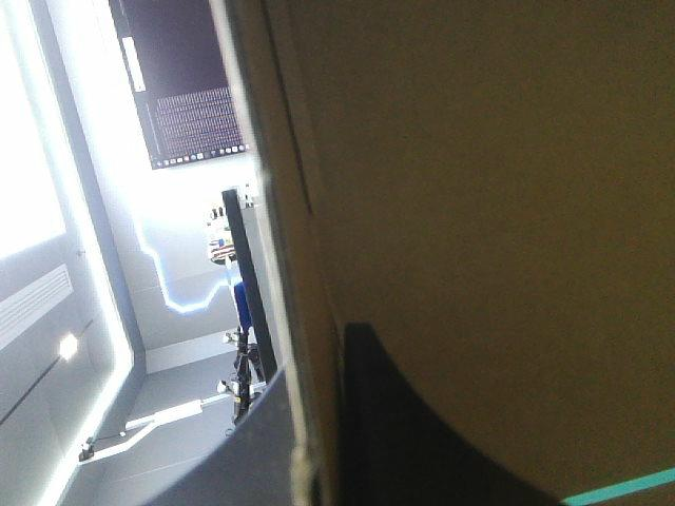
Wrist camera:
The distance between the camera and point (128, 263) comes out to 3.47 meters.
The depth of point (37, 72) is 2.90 meters.
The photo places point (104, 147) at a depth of 3.23 meters.
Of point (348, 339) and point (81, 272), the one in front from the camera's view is point (348, 339).
